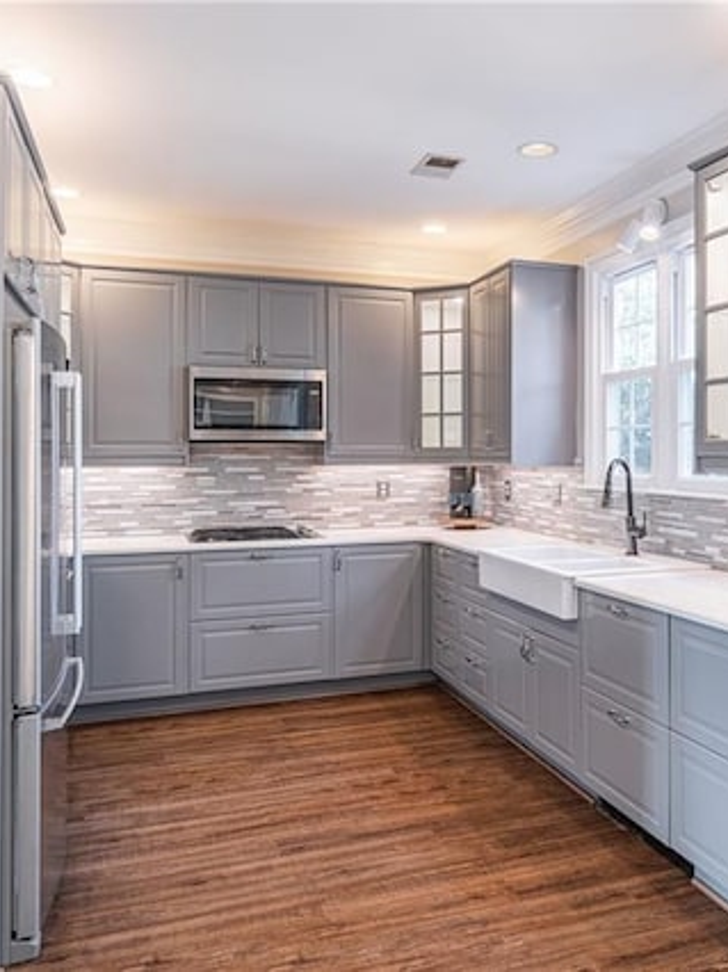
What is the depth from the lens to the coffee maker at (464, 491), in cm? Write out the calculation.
Edge pixels: (463, 465), (462, 519)
Real span across the line of sight ≈ 35.3 cm
Span in pixels = √((463 − 462)² + (519 − 465)²) = 54 px
Focal length ≈ 860 px
Distance = focal length × real span / span in pixels = 860 × 35.3 / 54 = 562.2 cm
